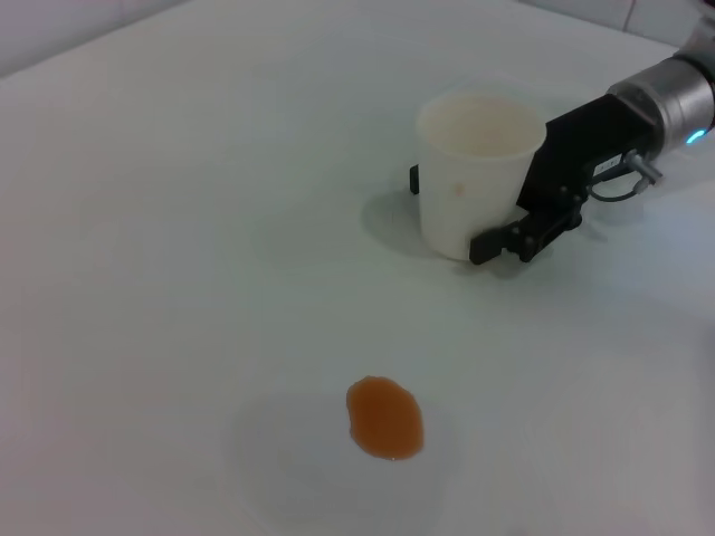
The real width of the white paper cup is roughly 6.2 centimeters.
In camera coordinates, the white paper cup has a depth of 36.7 centimeters.
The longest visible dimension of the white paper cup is 9.8 centimeters.
